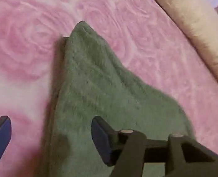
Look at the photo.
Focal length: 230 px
| the pink floral bedspread at (1,15) distance from lens | 19 centimetres |
| farther from viewpoint the spot at pixel (129,81) vs the folded grey-green garment at (106,96) | the spot at pixel (129,81) |
| range to the spot at pixel (177,38) | 67 centimetres |
| sensor-to-spot at pixel (112,42) distance | 34 centimetres |
